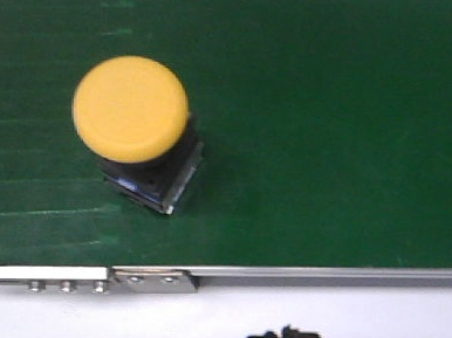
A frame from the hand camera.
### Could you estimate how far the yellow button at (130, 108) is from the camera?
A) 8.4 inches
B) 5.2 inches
A) 8.4 inches

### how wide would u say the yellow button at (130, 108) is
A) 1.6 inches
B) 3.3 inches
A) 1.6 inches

